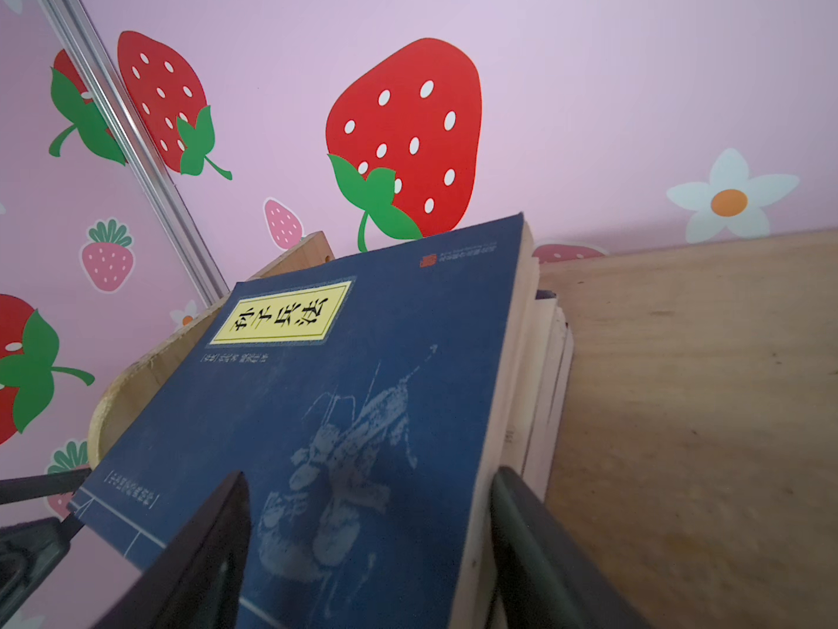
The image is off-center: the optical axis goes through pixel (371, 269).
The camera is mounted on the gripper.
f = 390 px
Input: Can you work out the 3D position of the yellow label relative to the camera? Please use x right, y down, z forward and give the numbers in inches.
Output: [-1.5, 0.8, 7.4]
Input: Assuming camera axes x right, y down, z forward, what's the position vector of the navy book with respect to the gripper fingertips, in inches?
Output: [-0.4, -0.6, 1.7]
